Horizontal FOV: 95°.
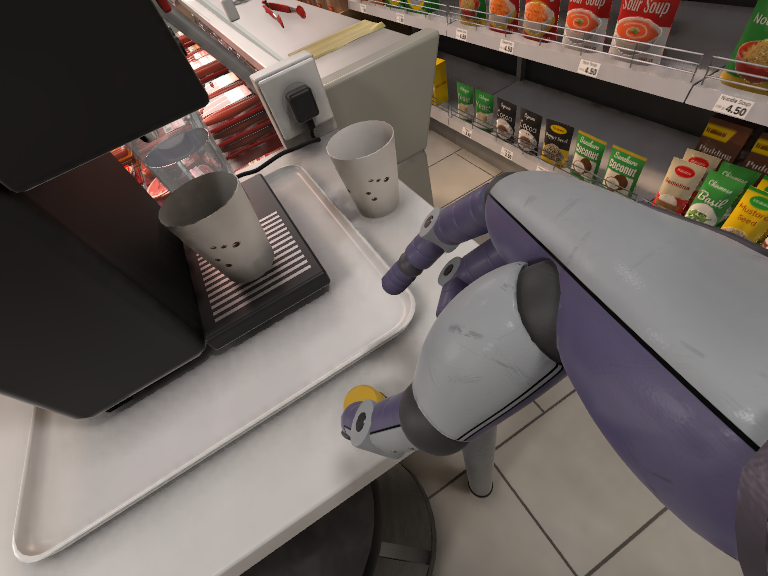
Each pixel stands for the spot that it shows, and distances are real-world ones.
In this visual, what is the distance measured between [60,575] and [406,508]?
59.0 centimetres

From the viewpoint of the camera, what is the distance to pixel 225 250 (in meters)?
0.302

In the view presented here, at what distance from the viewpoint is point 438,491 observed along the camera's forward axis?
91.6 cm

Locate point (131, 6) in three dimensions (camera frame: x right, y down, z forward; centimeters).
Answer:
(-11.8, -13.1, 16.3)

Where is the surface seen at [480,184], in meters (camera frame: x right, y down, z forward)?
(0.445, -0.478, 1.611)

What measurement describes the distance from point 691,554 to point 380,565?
27.18 inches

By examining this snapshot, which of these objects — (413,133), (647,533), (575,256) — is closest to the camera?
(575,256)

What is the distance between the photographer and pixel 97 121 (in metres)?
0.182

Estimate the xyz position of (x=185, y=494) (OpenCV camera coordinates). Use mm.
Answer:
(-151, 157, 266)

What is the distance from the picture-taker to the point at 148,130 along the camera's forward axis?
19.6cm

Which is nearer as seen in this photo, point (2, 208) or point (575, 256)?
point (575, 256)

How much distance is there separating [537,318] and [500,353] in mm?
11

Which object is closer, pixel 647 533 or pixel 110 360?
pixel 110 360

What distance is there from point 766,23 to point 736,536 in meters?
1.127

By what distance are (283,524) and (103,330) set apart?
189 mm

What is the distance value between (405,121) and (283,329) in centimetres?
51.9

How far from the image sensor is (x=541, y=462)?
2.959ft

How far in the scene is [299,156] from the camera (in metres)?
0.539

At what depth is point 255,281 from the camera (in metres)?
0.341

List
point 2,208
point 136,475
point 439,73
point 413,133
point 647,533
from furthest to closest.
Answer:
point 439,73 > point 647,533 > point 413,133 > point 136,475 > point 2,208

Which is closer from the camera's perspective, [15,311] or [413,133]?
[15,311]

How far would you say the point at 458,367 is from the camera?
0.285 ft

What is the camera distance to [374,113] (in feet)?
2.092
